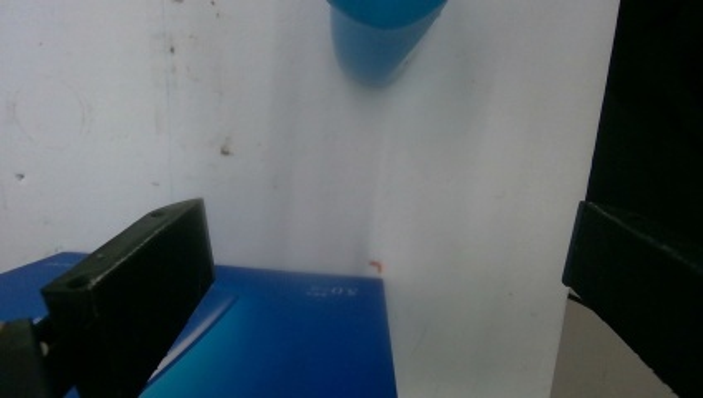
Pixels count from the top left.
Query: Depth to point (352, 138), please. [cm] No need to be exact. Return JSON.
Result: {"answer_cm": 25}
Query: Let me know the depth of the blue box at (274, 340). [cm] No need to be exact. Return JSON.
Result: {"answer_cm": 18}
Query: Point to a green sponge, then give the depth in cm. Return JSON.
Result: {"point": null, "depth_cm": null}
